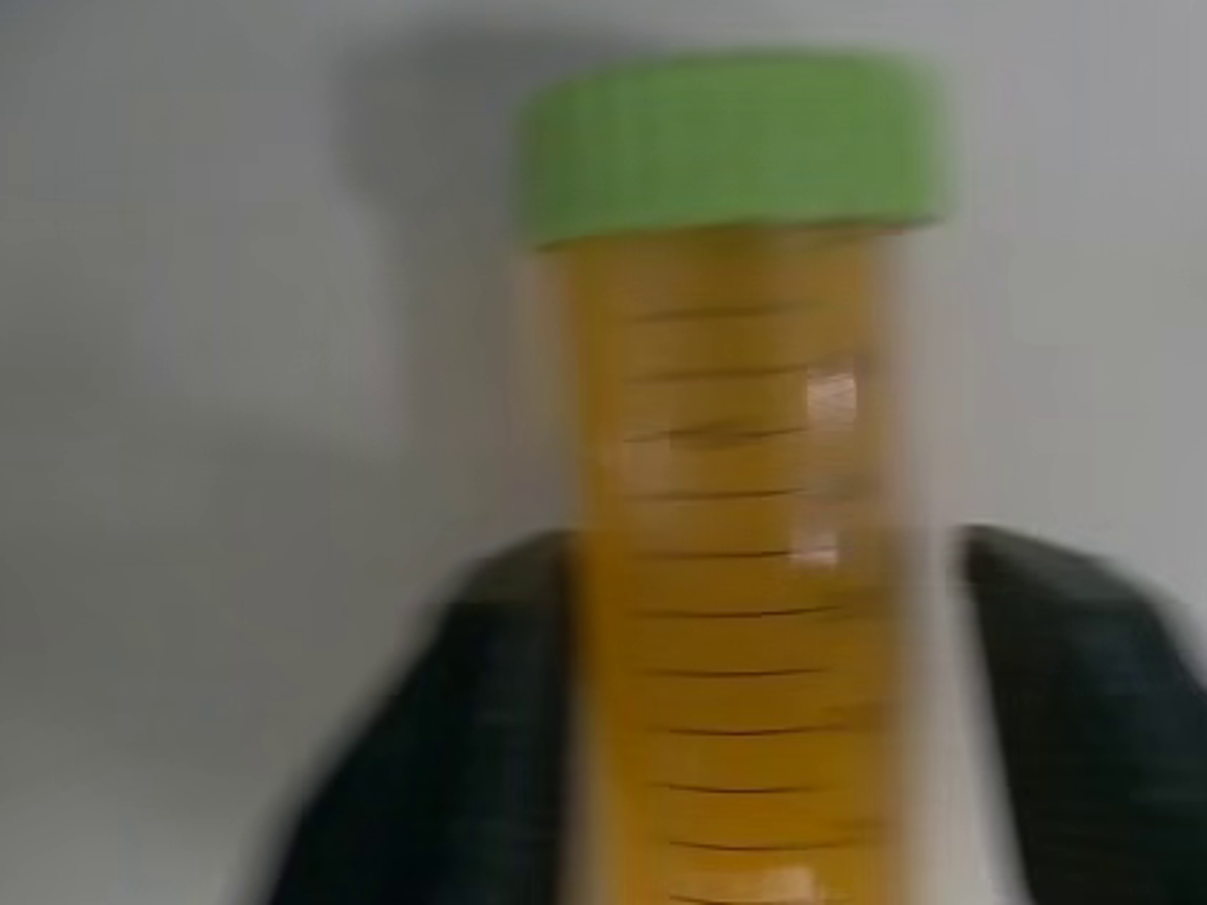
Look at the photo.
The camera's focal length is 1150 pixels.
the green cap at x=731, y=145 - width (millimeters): 12
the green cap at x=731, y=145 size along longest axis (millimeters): 35
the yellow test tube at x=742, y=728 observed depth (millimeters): 94
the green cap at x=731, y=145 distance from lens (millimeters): 84
